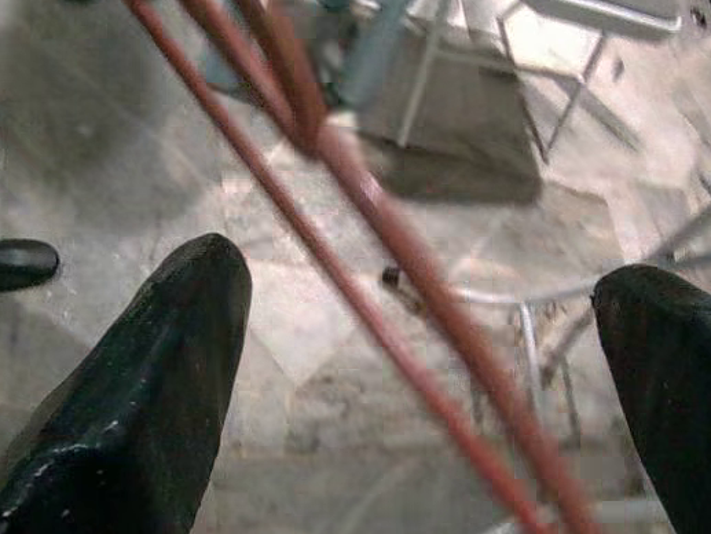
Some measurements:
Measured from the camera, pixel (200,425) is 7.8 centimeters away.
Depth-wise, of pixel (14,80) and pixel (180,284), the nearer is pixel (180,284).
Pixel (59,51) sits 90.1 centimeters from the camera.
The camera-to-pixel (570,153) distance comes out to 129.7 centimeters.
